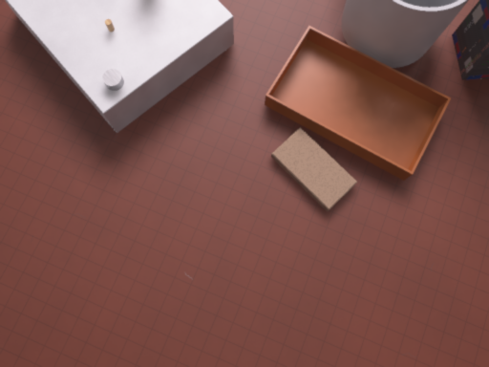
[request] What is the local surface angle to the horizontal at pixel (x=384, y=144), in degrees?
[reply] 0
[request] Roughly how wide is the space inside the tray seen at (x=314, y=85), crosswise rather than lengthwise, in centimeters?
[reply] 8
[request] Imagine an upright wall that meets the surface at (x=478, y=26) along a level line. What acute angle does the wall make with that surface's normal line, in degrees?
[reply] 90
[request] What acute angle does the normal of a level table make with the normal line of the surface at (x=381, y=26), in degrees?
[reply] 89
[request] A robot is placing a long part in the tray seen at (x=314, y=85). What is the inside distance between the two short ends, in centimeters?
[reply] 13
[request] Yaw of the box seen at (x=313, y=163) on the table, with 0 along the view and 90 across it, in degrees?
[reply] 47
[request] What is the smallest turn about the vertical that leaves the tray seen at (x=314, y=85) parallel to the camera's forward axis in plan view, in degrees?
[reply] 63
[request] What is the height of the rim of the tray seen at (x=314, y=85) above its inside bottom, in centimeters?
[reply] 2
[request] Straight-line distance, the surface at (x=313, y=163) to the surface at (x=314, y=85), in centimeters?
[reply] 8
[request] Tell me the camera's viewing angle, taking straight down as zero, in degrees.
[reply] 15
